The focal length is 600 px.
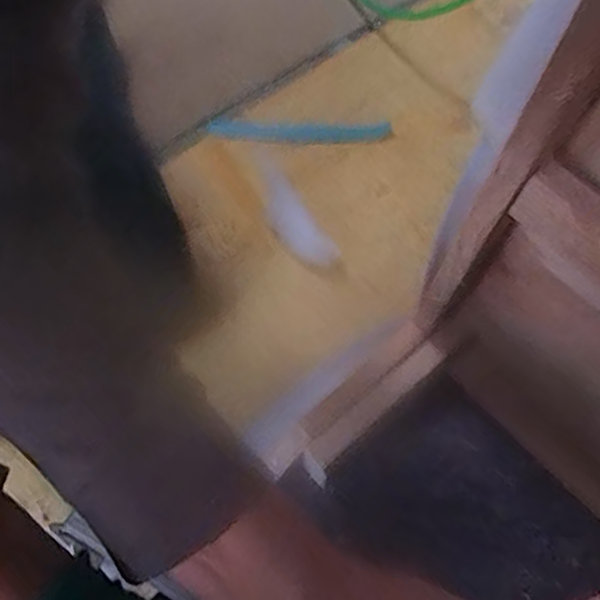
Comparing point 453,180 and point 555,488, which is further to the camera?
point 453,180

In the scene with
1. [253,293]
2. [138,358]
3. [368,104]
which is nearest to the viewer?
[138,358]

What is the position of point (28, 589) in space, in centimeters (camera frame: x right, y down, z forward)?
(-12.9, 13.7, 28.5)

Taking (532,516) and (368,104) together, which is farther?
(368,104)

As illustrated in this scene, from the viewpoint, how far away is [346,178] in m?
0.731

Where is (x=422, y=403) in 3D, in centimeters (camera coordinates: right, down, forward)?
(12.0, 10.1, 61.1)

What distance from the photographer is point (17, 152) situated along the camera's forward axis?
234 millimetres

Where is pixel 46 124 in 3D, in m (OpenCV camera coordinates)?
(-0.099, -0.069, 0.227)

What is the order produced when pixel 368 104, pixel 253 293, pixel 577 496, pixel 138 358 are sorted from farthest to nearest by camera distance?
pixel 368 104, pixel 253 293, pixel 577 496, pixel 138 358

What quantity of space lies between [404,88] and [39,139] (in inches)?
24.55

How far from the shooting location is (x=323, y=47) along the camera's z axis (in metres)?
0.799

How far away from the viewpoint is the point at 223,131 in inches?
28.98

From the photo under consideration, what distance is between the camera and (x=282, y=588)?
0.918ft

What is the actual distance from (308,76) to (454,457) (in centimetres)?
50.2

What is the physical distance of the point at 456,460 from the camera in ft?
1.962

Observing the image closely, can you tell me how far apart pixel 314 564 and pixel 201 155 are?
0.547m

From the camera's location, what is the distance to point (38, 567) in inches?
11.40

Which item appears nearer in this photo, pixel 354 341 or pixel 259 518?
pixel 259 518

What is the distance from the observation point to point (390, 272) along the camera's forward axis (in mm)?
680

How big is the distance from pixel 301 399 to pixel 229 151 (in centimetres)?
31.6

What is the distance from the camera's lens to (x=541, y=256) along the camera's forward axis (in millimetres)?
441

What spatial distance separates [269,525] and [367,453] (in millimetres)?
322

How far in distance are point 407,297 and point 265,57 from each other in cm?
39.2
